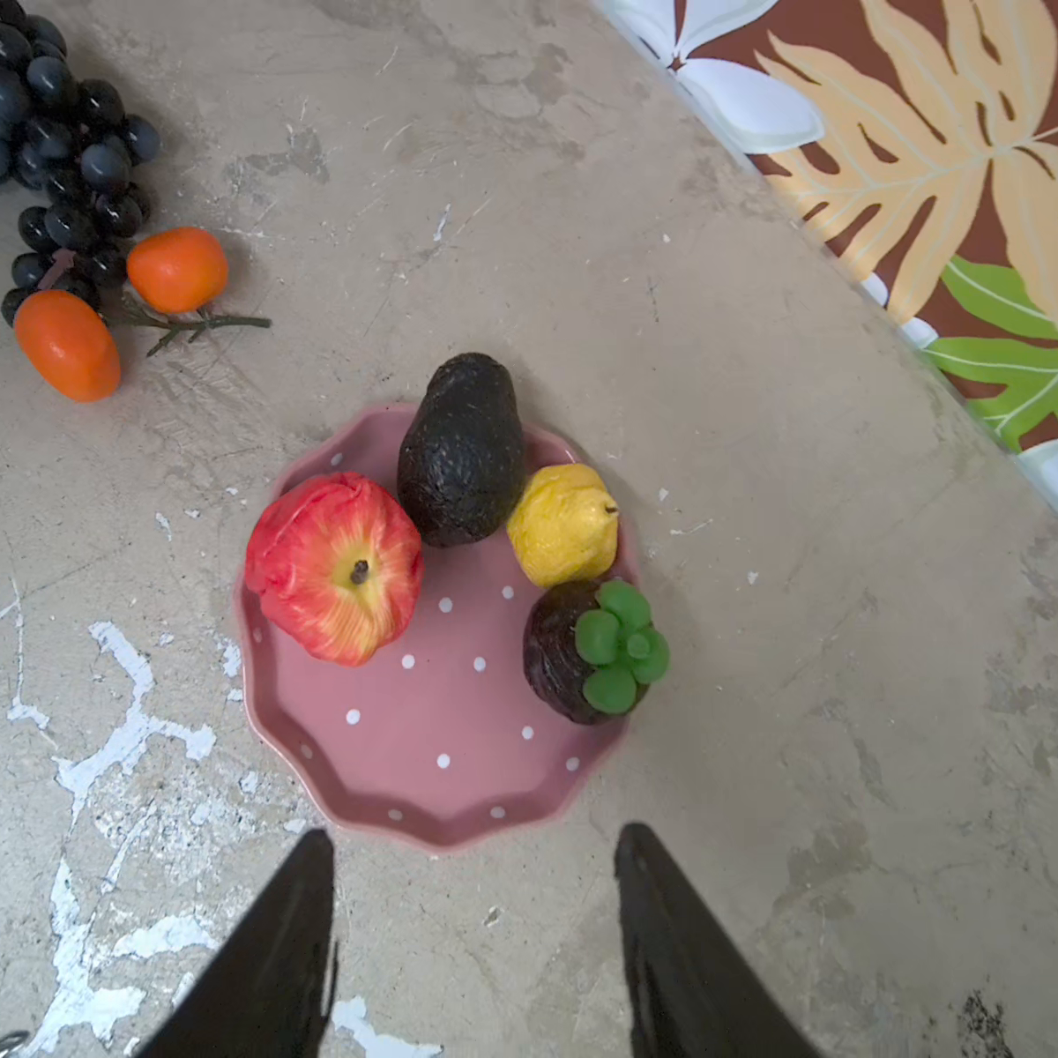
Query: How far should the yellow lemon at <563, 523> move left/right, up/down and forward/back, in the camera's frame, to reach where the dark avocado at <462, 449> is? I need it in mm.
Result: left by 44 millimeters; up by 29 millimeters; back by 13 millimeters
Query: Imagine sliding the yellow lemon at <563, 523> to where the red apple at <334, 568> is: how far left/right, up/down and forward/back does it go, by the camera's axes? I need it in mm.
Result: left by 89 millimeters; down by 15 millimeters; back by 48 millimeters
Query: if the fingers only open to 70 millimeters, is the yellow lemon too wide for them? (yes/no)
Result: no
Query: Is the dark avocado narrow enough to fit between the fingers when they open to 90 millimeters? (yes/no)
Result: yes
